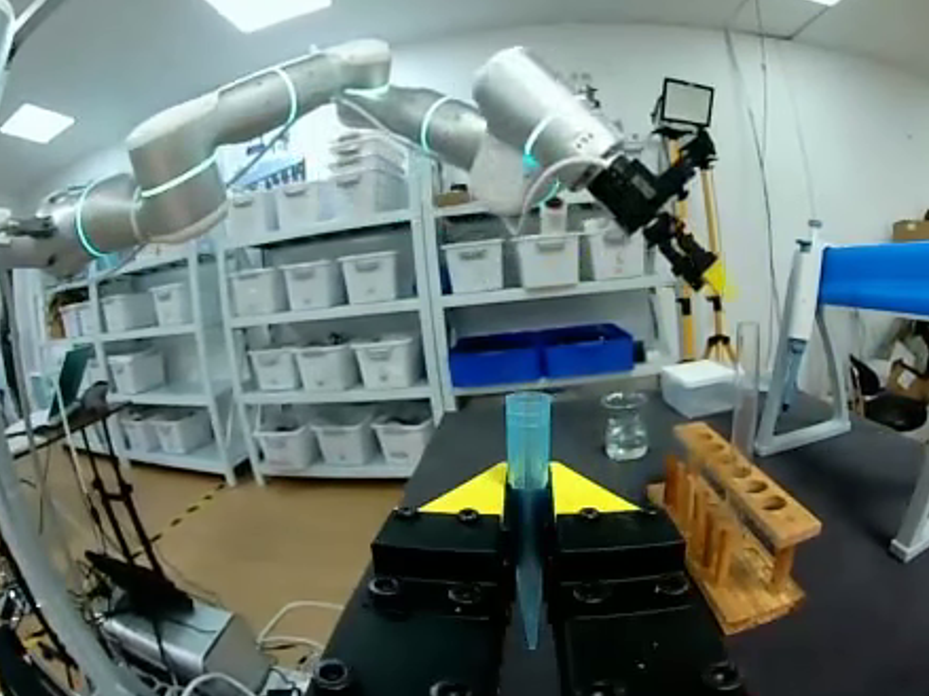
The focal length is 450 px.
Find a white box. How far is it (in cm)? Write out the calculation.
Pixel: (549, 257)
Edge pixels: (520, 262), (577, 259)
Apparent size = √((577 − 520)² + (262 − 259)²) = 57 px
Actual size ≈ 25.3 cm
Distance = focal length × actual size ÷ apparent size = 450 × 25.3 ÷ 57 = 199.7 cm
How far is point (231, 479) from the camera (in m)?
2.044
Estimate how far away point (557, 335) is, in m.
2.469
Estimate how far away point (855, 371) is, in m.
1.383
